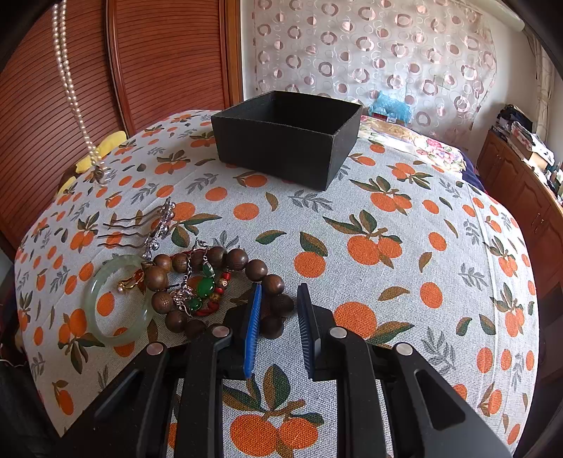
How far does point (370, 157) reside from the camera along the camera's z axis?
9.37 inches

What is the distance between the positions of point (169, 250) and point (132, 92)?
0.915 m

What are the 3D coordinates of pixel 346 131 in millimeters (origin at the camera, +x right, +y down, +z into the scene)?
(62, -99, 179)

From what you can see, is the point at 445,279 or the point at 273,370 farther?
the point at 445,279

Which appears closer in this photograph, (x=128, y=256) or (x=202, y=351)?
(x=202, y=351)

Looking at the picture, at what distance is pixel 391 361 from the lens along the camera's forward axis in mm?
62

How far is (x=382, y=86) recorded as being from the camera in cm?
139.7

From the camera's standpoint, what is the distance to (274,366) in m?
0.102

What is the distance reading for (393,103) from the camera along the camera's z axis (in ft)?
4.671

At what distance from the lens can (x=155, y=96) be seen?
2.302 ft

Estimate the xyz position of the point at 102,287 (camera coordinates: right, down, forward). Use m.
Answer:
(-0.143, 0.040, 0.127)

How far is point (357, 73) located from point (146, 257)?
2068 millimetres

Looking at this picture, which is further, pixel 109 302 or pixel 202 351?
pixel 109 302

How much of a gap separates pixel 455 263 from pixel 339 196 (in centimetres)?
12.2

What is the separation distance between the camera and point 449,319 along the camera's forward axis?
0.110m

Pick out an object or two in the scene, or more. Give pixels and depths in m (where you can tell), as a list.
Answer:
- cloth [351, 211]: 0.176 m
- pearls [68, 85]
- wooden bead bracelet [217, 281]

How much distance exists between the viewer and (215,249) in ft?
0.437

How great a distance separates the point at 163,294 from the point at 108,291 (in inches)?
2.69
